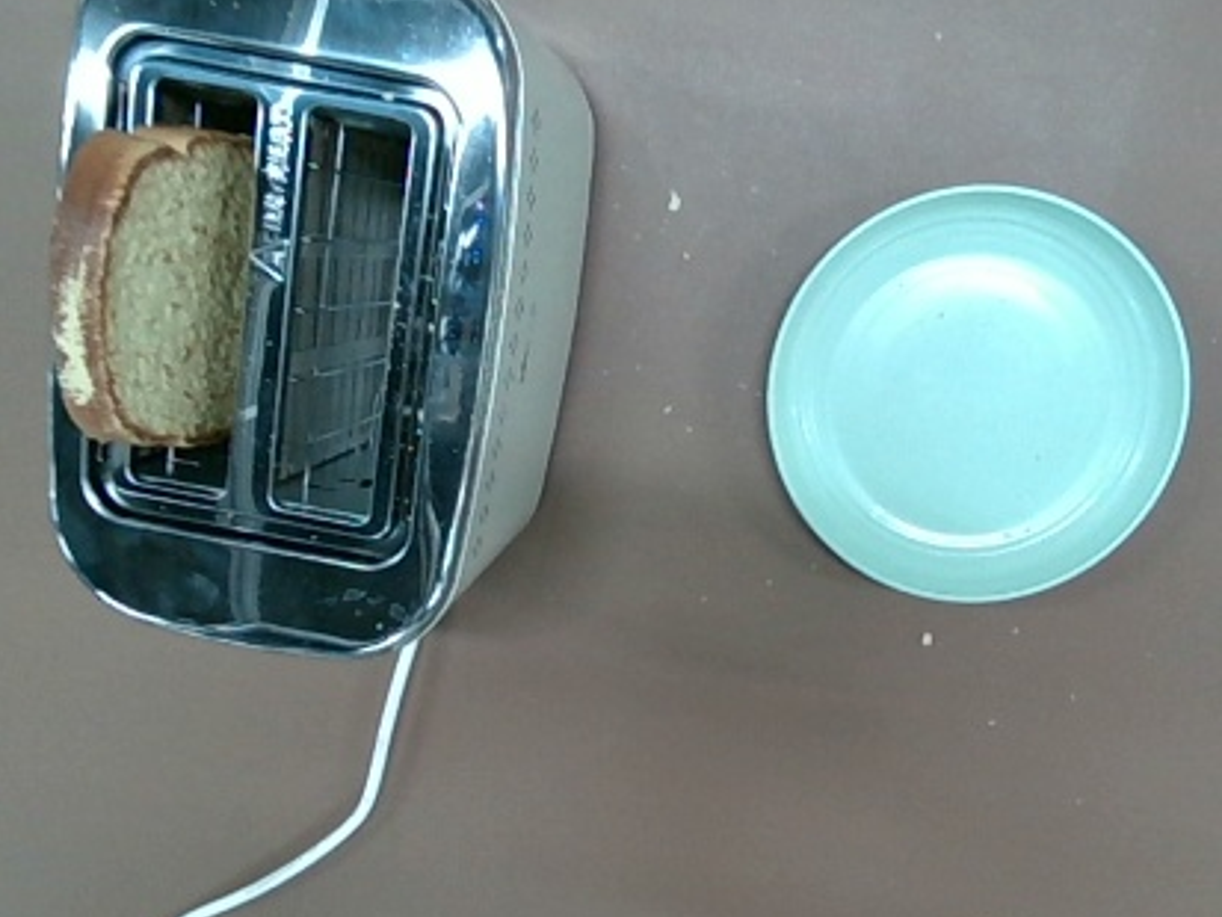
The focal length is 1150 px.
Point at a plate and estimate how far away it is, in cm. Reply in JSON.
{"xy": [980, 383], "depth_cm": 55.8}
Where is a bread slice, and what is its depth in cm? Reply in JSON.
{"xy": [152, 235], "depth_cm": 35.9}
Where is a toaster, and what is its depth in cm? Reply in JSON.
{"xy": [421, 131], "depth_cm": 37.4}
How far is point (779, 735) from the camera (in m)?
0.610
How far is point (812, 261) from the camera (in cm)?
55.5
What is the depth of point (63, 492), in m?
0.403
